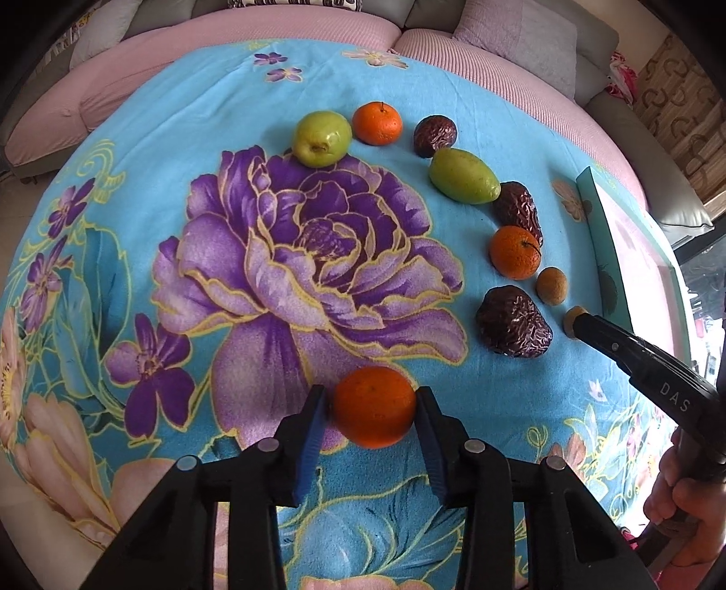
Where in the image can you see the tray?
(604, 236)

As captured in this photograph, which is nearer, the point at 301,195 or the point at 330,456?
the point at 330,456

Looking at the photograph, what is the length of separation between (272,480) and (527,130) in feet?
1.426

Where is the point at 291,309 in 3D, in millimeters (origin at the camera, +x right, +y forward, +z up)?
(-36, 128, 5)

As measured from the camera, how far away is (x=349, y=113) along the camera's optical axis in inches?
7.42

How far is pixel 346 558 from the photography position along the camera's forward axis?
9.4 centimetres

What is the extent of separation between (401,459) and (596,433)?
16.1cm

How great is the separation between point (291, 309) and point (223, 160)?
0.383 ft

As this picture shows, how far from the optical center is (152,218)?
12.2 centimetres

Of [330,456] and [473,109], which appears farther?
[473,109]

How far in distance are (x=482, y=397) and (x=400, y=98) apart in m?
0.277

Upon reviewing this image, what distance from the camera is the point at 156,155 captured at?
0.131m

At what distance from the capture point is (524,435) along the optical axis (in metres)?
0.134

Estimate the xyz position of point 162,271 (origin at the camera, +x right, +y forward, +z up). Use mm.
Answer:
(-110, 118, 26)

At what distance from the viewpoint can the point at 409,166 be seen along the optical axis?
0.179 meters

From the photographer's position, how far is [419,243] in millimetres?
156

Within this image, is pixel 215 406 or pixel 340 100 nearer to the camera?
pixel 215 406

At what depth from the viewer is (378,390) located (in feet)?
0.350
